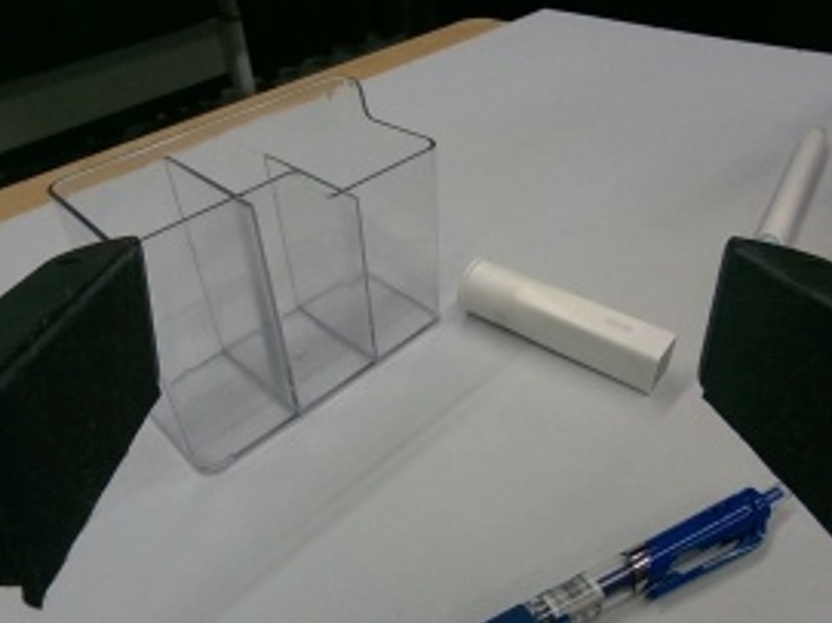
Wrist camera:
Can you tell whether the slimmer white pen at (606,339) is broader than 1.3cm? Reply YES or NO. YES
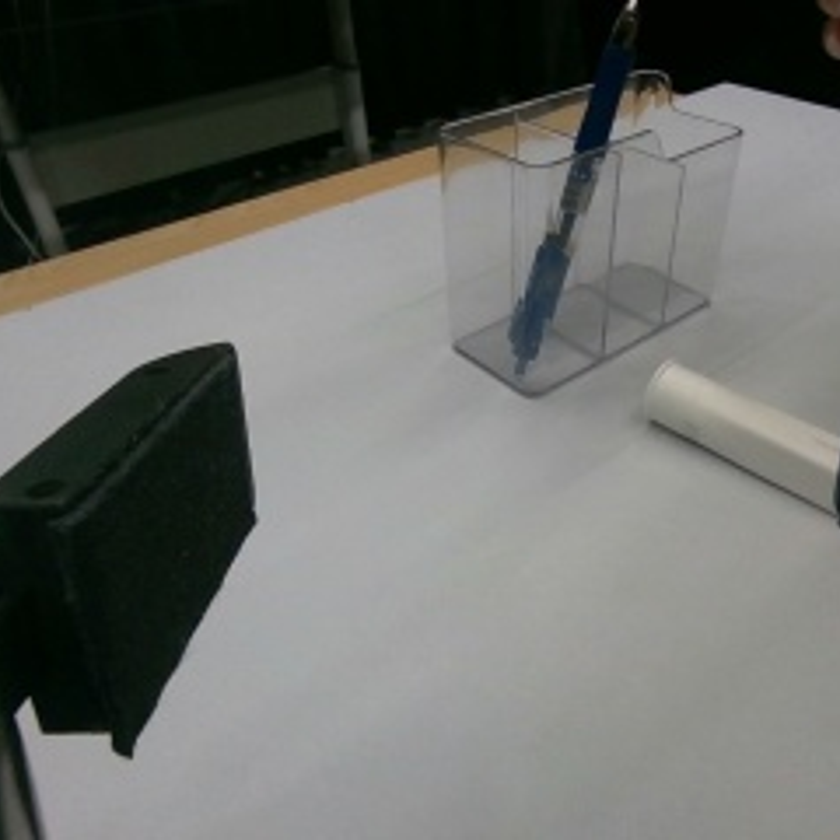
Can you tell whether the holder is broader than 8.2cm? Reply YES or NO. YES
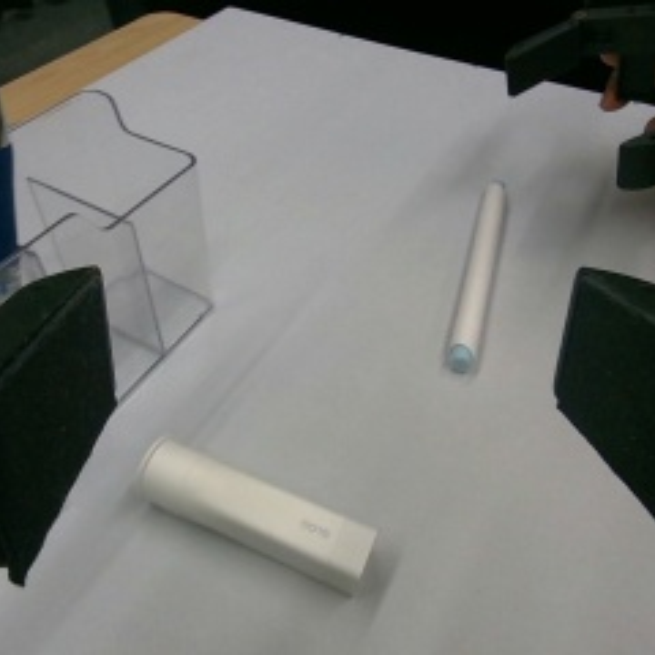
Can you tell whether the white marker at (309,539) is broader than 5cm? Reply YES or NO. NO
